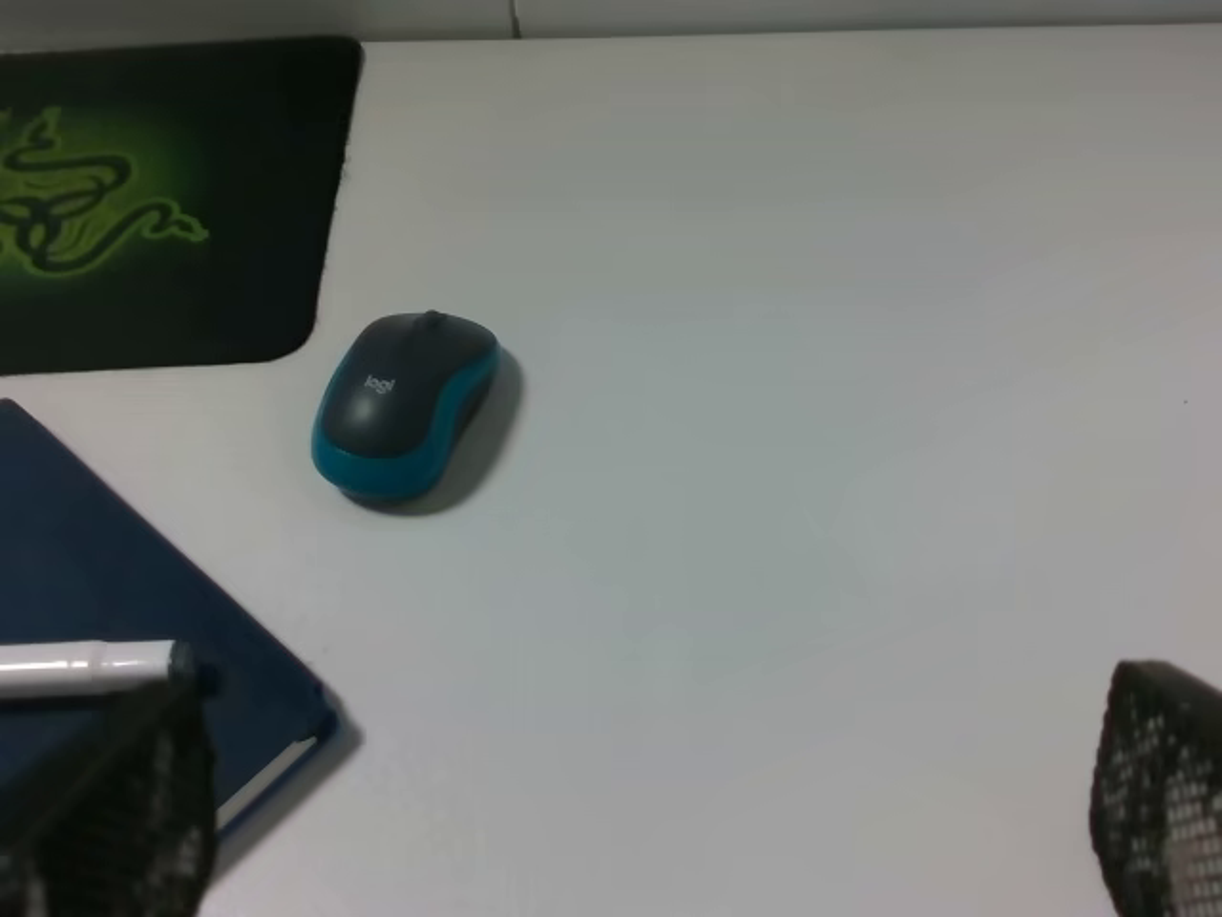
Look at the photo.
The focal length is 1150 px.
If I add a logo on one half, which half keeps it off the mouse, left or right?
Right
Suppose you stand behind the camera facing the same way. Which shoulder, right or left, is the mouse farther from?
Right
